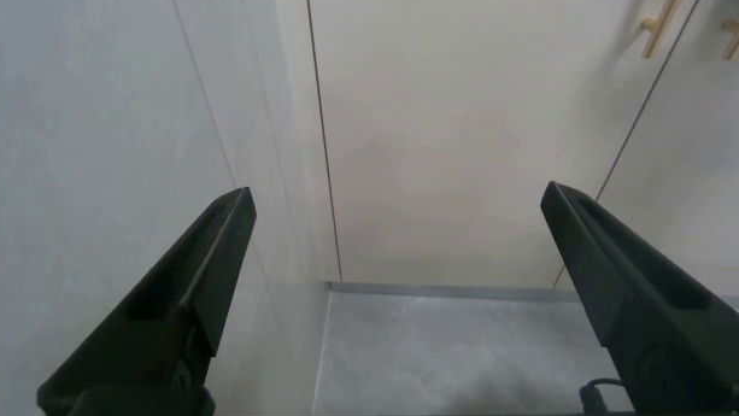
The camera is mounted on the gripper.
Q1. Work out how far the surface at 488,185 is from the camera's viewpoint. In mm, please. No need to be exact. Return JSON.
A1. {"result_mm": 579}

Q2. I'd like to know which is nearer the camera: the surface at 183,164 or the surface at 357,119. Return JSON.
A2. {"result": "surface at 183,164"}

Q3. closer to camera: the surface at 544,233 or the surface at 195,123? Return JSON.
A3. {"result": "surface at 195,123"}

